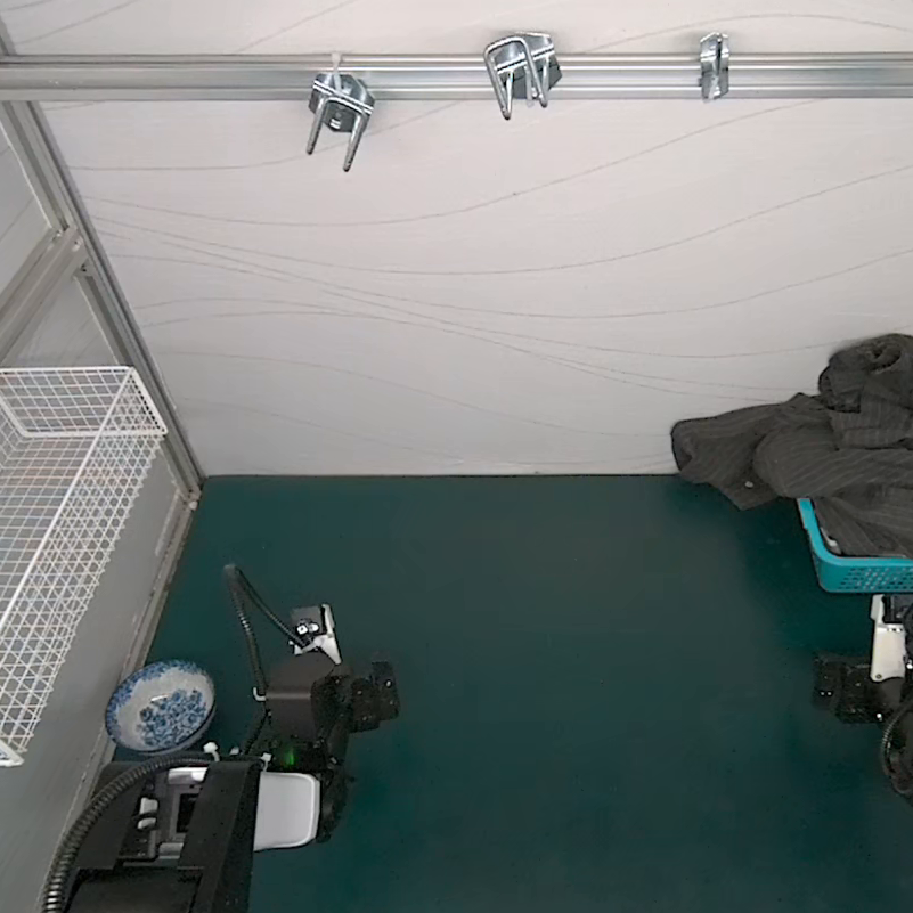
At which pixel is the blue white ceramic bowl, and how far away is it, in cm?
(162, 709), 98.0 cm
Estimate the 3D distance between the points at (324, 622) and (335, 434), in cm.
45.7
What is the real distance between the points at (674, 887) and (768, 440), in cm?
60.9
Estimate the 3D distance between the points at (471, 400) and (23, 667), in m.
0.688
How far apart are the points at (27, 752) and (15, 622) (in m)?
0.096
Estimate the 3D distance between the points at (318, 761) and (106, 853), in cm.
28.1
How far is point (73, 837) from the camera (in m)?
0.455
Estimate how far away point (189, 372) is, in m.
1.138
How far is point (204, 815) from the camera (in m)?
0.491
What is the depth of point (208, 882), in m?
0.464
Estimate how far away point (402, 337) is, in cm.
109.5
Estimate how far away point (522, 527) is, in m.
1.209
